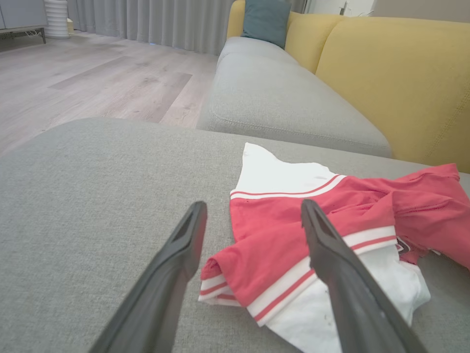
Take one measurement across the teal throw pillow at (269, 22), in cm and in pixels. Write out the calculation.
True size: about 43.1 cm
Opposite edges: (244, 18), (286, 25)
Apparent size = sqrt((286 - 244)^2 + (25 - 18)^2) = 43 px
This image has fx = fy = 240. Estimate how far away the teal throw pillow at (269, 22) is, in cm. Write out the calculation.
Depth = focal length * true size / apparent size = 240 * 43.1 / 43 = 240.6 cm
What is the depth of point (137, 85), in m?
1.678
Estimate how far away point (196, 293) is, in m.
0.185
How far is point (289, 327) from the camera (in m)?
0.168
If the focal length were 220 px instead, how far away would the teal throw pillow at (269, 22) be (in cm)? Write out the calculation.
Depth = focal length * true size / apparent size = 220 * 43.1 / 43 = 220.5 cm
